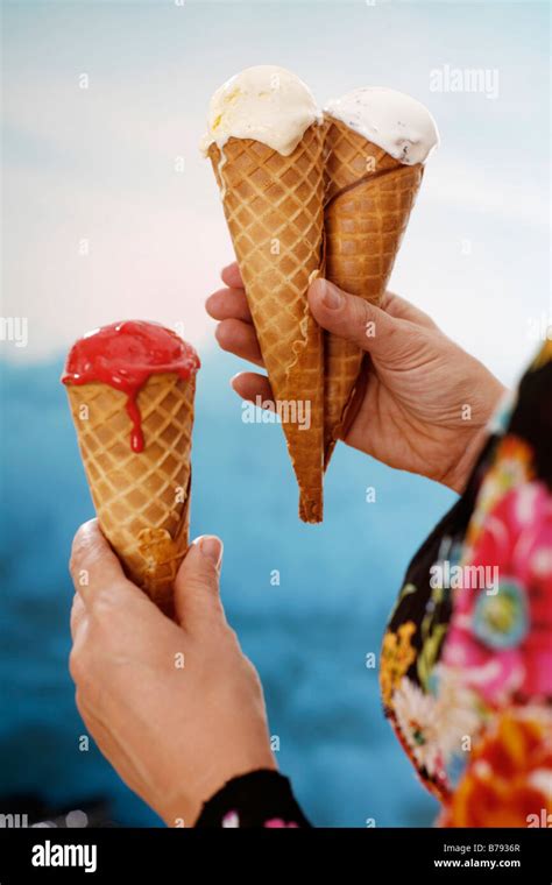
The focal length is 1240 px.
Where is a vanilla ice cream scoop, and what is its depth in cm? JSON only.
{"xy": [262, 110], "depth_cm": 50.9}
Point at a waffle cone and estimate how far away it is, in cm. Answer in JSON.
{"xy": [282, 282], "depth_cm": 52.9}
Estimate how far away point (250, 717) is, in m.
0.422
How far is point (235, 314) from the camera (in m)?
0.626
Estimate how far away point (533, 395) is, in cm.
32.8
